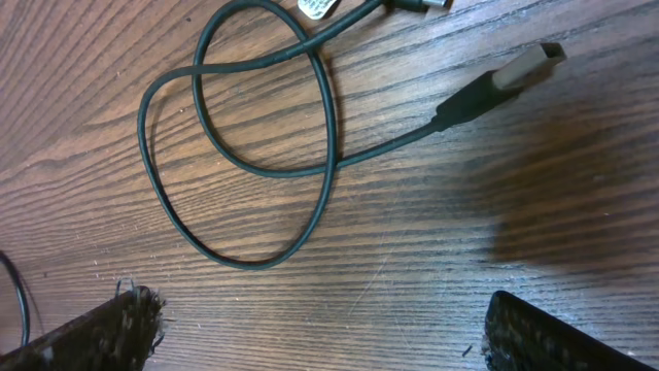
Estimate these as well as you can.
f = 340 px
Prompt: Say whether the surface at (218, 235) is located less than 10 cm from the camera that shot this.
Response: No

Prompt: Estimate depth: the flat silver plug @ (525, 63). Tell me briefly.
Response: 8.8 cm from the camera.

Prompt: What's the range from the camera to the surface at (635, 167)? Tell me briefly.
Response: It's about 8.9 cm away.

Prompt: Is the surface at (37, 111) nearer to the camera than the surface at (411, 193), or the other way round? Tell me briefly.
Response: The closer one is the surface at (411, 193).

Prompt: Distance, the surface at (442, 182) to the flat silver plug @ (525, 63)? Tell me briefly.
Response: About 4.3 cm.

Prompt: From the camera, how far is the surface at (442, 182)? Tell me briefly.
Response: 11.3 cm from the camera.

